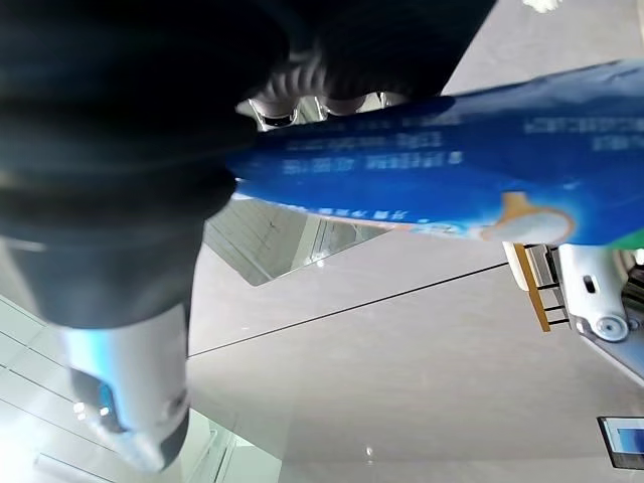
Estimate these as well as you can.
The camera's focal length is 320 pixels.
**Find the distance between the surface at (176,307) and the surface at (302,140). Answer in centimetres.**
Roughly 6.1 cm.

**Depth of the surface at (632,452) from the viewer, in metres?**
Roughly 0.813 m.

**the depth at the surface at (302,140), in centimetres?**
Roughly 9.8 cm.

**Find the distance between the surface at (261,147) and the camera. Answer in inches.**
Roughly 3.7 in.

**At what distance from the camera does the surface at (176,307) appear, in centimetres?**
Roughly 7.2 cm.

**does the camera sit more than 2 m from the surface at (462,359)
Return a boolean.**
False

